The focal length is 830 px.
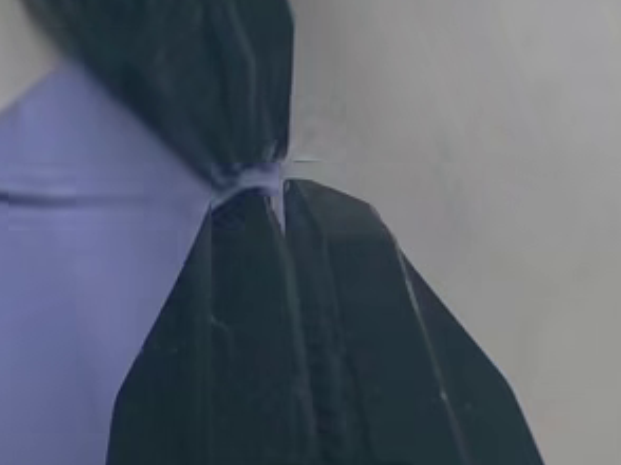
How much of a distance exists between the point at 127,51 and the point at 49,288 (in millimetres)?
31

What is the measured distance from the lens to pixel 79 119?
108 mm

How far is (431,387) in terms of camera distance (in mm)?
66

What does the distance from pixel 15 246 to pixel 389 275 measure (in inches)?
2.01

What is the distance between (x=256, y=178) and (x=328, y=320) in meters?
0.037

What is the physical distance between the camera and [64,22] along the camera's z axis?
10.8cm

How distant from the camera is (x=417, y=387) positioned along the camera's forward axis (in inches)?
2.60

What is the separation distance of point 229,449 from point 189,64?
52 mm

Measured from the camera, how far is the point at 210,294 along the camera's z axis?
0.073m

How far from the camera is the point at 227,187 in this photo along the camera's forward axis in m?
0.104

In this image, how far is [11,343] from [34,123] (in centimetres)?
3.0

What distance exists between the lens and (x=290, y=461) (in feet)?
0.207

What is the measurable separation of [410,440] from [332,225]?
0.025 m

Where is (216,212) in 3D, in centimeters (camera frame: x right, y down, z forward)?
(-1.0, -0.2, 8.5)

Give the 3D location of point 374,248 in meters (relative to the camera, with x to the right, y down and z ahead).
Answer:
(0.006, 0.001, 0.078)

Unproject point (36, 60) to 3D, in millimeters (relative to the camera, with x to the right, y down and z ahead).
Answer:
(-39, -25, 114)

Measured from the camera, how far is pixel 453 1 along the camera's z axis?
6.31 inches

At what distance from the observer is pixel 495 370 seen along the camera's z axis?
7.1 centimetres
